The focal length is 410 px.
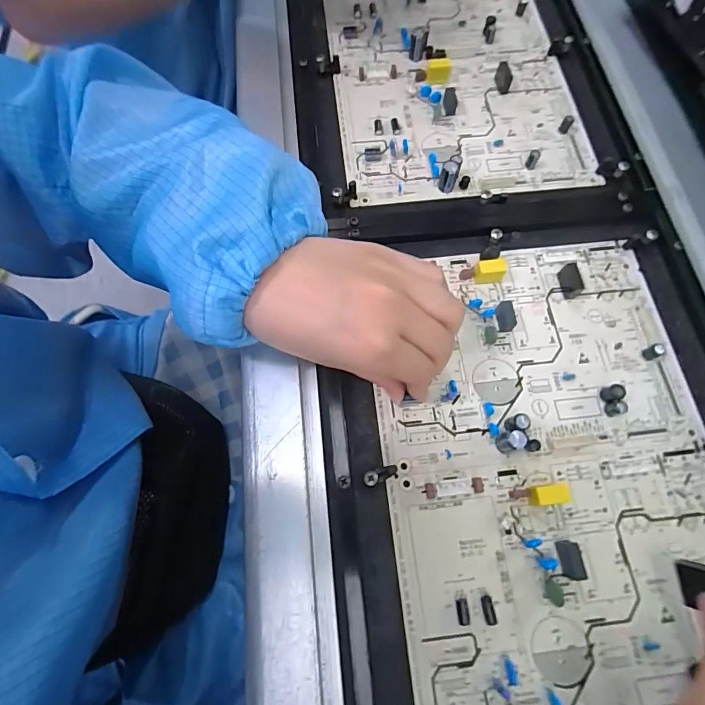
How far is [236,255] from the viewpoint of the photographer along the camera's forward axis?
19.4 centimetres

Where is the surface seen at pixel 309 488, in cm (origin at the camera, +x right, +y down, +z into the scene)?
(-2.5, 7.8, 24.4)

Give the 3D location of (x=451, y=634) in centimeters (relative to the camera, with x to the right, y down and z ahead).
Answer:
(5.2, 14.8, 22.5)

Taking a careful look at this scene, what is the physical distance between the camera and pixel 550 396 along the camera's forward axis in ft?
0.874

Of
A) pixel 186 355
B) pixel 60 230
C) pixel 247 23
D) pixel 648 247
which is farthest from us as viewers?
pixel 186 355

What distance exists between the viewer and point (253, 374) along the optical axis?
0.260 meters

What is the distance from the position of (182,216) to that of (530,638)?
0.286 m

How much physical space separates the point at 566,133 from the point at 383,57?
173 millimetres

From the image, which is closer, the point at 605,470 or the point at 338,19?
the point at 605,470

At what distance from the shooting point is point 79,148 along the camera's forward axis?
0.757 feet

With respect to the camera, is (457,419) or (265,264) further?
(457,419)

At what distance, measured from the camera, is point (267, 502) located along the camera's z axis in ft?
0.777

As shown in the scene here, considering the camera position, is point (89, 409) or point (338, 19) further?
point (338, 19)

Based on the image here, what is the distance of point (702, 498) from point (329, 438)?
0.223 meters

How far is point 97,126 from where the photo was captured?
0.779 ft

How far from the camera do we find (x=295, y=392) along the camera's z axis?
257 mm

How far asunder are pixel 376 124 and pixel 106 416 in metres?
0.311

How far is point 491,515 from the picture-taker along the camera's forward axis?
0.245m

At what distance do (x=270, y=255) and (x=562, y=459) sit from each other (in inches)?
8.20

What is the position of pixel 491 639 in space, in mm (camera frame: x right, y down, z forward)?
(73, 149, 224)

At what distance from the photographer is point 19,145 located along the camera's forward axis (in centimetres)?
22.7

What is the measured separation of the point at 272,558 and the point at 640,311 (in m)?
0.282

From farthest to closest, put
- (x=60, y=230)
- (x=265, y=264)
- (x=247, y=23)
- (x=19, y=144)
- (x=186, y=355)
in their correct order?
(x=186, y=355)
(x=247, y=23)
(x=60, y=230)
(x=19, y=144)
(x=265, y=264)
